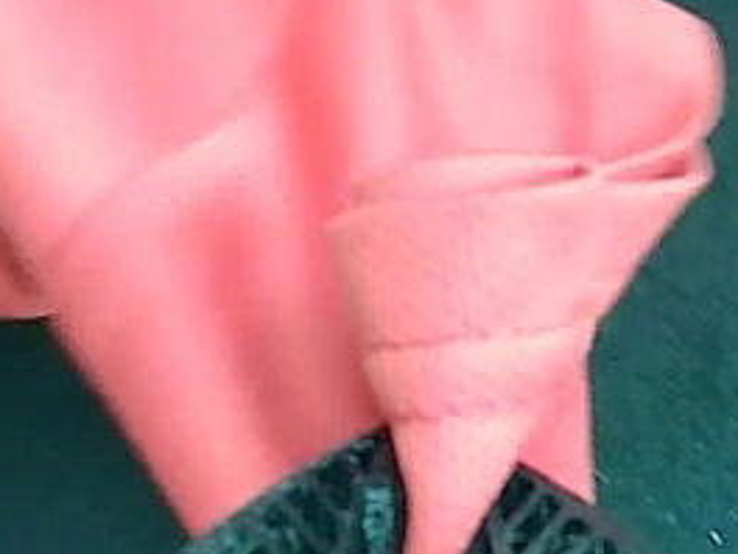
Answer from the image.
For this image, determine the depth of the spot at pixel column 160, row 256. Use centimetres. around 16.2cm
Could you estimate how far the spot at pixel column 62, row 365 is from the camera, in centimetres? around 23.3cm
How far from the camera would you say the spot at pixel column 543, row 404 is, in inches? around 5.0in
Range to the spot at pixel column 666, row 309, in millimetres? around 221mm
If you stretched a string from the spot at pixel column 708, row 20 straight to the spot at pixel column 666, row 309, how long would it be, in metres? around 0.051m
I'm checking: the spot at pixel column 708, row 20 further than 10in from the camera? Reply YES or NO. NO
